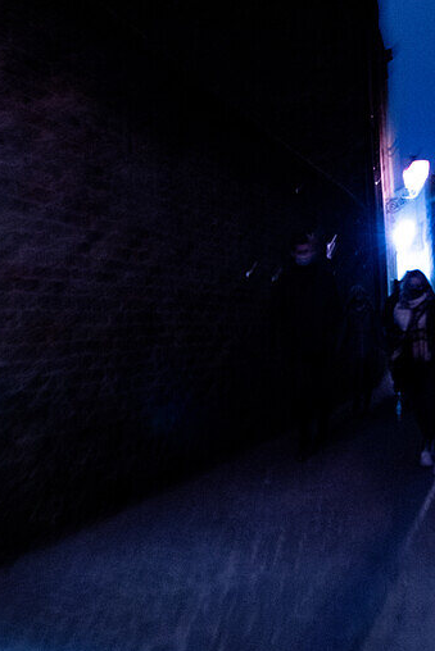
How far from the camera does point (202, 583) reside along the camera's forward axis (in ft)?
13.9

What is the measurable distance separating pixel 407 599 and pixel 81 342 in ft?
10.2

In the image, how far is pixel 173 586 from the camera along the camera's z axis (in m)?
4.22

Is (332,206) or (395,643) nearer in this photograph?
(395,643)

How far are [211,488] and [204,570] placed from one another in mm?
2354

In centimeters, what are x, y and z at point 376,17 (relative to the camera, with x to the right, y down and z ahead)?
(532, -1026, 2513)

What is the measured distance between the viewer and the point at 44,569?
465cm

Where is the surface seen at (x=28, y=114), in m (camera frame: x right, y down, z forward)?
(-1.26, -1.43, 5.30)

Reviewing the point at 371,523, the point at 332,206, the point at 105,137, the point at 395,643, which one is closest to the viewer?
the point at 395,643

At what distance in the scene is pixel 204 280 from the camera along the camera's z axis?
829 cm

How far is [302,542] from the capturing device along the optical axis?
490 centimetres

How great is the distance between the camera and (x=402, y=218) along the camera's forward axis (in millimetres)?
27839

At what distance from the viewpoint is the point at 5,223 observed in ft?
16.6

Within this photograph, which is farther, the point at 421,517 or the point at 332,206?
the point at 332,206

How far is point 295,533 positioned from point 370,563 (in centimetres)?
82

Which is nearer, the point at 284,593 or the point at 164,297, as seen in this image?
the point at 284,593

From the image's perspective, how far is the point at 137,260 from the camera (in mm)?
6830

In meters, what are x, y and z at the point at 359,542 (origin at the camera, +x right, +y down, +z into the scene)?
(0.92, 1.39, 4.80)

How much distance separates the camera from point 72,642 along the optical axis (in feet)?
11.5

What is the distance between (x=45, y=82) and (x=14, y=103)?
404 millimetres

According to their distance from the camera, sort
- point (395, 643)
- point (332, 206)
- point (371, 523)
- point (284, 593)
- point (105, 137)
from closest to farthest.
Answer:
point (395, 643), point (284, 593), point (371, 523), point (105, 137), point (332, 206)

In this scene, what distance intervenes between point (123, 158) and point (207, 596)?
3.90 meters

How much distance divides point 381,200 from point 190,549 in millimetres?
18248
